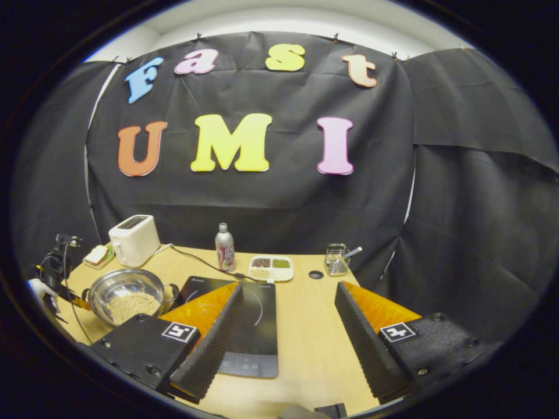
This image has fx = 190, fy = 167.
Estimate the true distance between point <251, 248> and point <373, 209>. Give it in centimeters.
61.8 centimeters
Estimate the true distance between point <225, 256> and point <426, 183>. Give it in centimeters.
91.8 centimeters
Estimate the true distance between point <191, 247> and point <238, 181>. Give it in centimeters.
42.9 centimeters
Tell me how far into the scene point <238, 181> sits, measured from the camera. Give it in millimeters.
782 millimeters
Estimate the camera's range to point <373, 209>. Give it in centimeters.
82.1 centimeters
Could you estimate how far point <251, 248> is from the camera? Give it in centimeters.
86.6 centimeters
